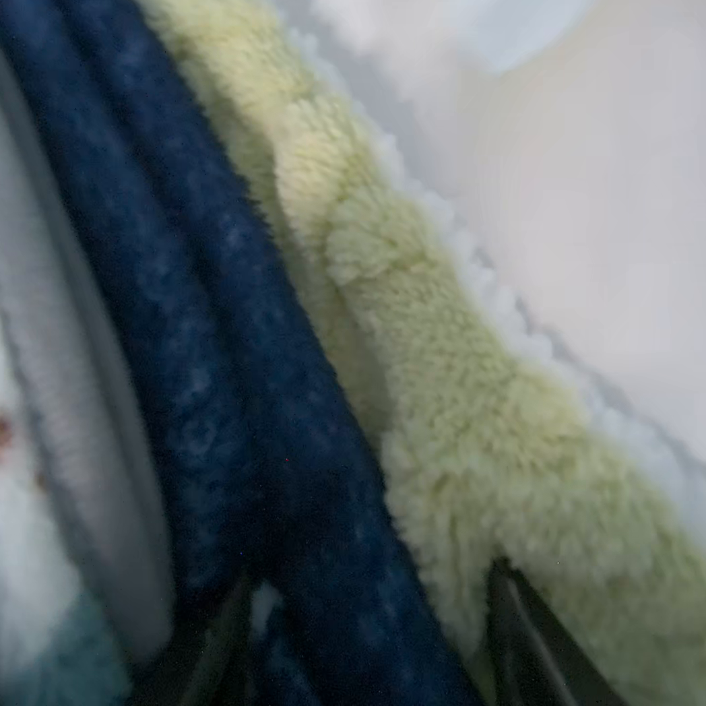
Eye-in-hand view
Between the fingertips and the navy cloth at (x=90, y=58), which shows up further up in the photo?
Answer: the navy cloth at (x=90, y=58)
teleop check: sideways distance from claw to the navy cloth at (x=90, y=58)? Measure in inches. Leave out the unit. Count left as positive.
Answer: +2.3
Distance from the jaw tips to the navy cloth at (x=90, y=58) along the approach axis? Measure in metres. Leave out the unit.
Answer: 0.049
